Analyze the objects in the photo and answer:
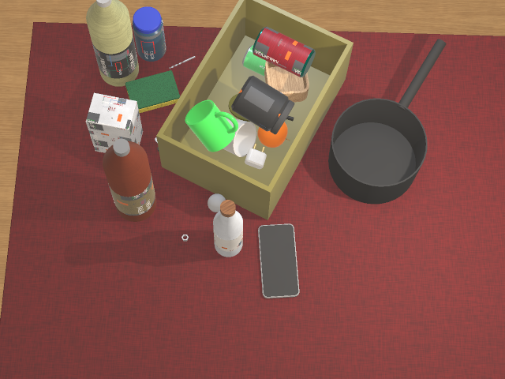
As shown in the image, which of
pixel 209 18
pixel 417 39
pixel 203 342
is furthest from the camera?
pixel 209 18

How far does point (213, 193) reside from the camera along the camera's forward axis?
7.347ft

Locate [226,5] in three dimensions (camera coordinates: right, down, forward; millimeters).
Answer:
(-85, -605, 3425)

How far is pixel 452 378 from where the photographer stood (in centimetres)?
210.8

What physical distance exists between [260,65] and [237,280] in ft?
1.585

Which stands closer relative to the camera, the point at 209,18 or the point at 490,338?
the point at 490,338

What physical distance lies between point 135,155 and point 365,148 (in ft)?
1.841

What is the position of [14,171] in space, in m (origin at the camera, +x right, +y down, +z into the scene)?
(-0.735, -0.055, 3.208)

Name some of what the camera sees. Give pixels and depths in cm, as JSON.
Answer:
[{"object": "charger", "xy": [256, 158], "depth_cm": 220.0}, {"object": "sponge", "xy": [153, 91], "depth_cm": 229.3}]

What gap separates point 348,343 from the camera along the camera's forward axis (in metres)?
2.129

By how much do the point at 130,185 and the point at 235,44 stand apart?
19.23 inches

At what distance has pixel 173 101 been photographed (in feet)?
7.542

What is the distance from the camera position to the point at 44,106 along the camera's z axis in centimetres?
230.5

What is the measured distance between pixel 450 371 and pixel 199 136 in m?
0.701

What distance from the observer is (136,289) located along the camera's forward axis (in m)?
2.162

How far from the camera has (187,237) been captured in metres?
2.196

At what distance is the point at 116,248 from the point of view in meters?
2.192

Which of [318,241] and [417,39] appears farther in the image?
[417,39]
